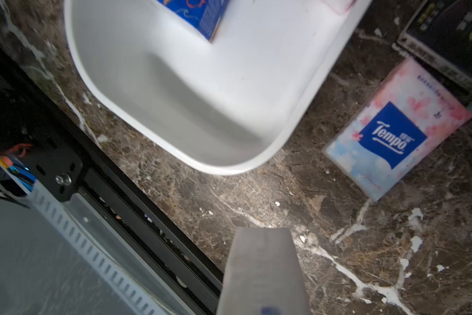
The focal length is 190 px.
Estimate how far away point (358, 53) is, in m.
0.145
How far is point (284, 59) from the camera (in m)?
0.153
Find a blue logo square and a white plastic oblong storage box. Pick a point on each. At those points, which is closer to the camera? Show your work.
Blue logo square: pixel (392, 135), depth ~ 12.6 cm
White plastic oblong storage box: pixel (218, 99), depth ~ 16.9 cm
Comparison: 12.6 < 16.9
Closer to the camera: blue logo square
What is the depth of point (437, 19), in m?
0.118
